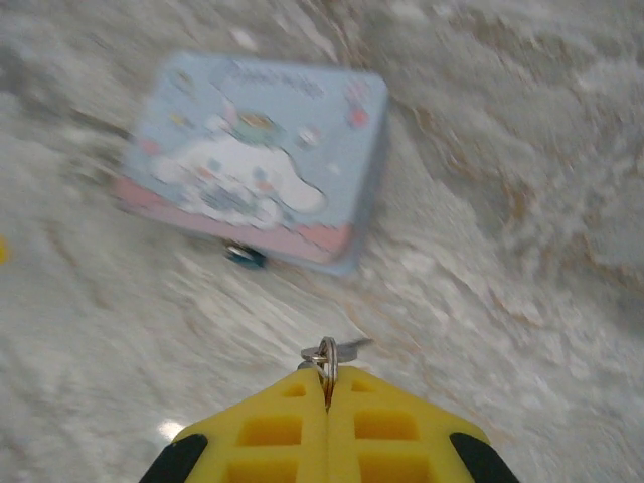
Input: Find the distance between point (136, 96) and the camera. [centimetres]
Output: approx. 39 cm
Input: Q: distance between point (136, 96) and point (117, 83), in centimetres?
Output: approx. 3 cm
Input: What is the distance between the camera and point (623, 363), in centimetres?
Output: approx. 25 cm
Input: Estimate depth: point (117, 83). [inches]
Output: approx. 16 in
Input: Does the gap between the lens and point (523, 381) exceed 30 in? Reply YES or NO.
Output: NO
